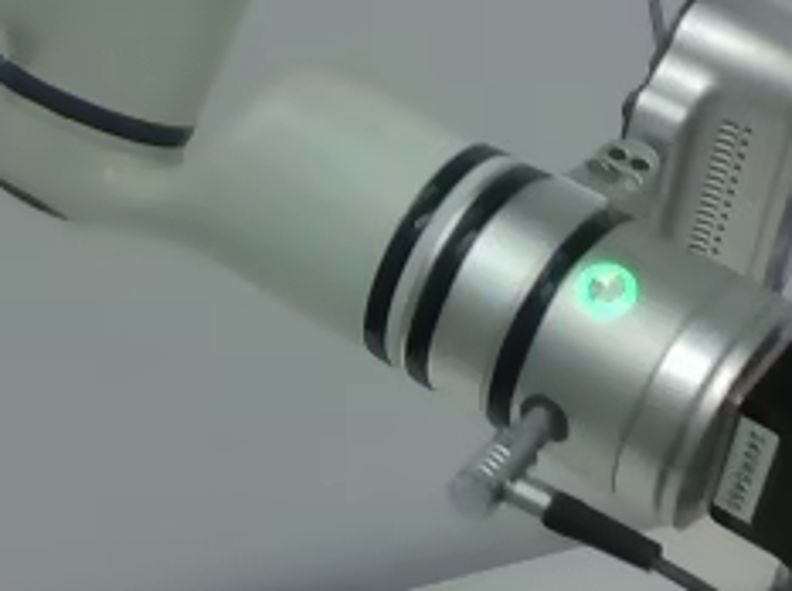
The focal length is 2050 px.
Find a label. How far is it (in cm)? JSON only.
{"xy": [749, 453], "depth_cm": 47.4}
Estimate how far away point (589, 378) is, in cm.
48.0
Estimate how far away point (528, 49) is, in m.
0.831
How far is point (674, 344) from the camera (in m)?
0.474
